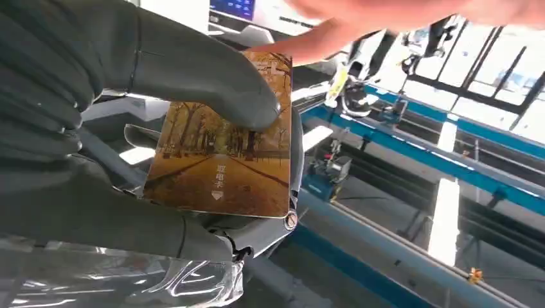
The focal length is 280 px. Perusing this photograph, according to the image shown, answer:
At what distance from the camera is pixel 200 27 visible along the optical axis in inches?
140.75

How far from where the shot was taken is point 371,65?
1646 mm

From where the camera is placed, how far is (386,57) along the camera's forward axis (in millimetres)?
1682

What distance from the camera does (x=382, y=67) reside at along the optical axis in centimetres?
172.3

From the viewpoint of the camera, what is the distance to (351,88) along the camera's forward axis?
1944mm

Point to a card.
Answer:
(221, 163)

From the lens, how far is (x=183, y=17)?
3270 millimetres
